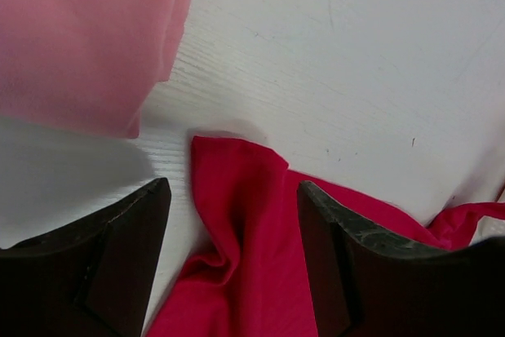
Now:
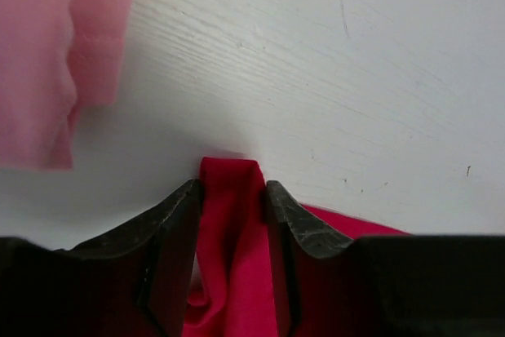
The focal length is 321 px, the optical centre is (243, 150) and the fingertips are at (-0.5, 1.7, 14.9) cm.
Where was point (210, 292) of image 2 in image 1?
[226, 255]
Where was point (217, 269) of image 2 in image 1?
[229, 236]
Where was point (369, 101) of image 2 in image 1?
[345, 83]
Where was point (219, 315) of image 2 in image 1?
[233, 275]
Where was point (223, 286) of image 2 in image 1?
[236, 249]
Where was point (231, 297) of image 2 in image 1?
[245, 260]
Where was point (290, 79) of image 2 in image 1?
[290, 64]
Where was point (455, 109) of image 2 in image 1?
[404, 91]
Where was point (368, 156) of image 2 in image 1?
[344, 129]
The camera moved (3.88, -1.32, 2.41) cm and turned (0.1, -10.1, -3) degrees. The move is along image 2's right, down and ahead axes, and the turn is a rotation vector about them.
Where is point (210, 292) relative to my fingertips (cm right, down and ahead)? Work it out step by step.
Match in image 1: (226, 255)
Lens distortion: small
Without the rotation = (226, 255) rotated by (-0.1, 10.1, 3) degrees = (277, 257)
Shift in x = 277 - 210 = 67 px
Pixels from centre = 277 - 243 = 34 px
Depth = (focal length * move right - pixels from centre * move ahead) / shift = (321 * 3.88 - 34 * 2.41) / 67 = (1245.48 - 81.94) / 67 = 1163.54 / 67 = 17.4 cm
Right of the camera = (x - centre x) * depth / focal length = (210 - 243) * 17.4 / 321 = -1.8 cm
Down from the camera = (y - centre y) * depth / focal length = (292 - 150) * 17.4 / 321 = 7.7 cm
From the fingertips = (right, down, depth) - fingertips = (-1.8, 7.7, 17.4) - (-0.5, 1.7, 14.9) = (-1.3, 6.0, 2.5) cm
Between the fingers? no
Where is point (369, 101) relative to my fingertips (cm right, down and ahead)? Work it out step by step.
Match in image 1: (345, 83)
Lens distortion: small
Without the rotation = (345, 83) rotated by (-0.1, 10.1, 3) degrees = (415, 86)
Shift in x = 415 - 369 = 46 px
Pixels from centre = 415 - 243 = 172 px
Depth = (focal length * move right - pixels from centre * move ahead) / shift = (321 * 3.88 - 172 * 2.41) / 46 = (1245.48 - 414.52) / 46 = 830.96 / 46 = 18.1 cm
Right of the camera = (x - centre x) * depth / focal length = (369 - 243) * 18.1 / 321 = 7.1 cm
Down from the camera = (y - centre y) * depth / focal length = (101 - 150) * 18.1 / 321 = -2.8 cm
From the fingertips = (right, down, depth) - fingertips = (7.1, -2.8, 18.1) - (-0.5, 1.7, 14.9) = (7.6, -4.5, 3.2) cm
Between the fingers? no
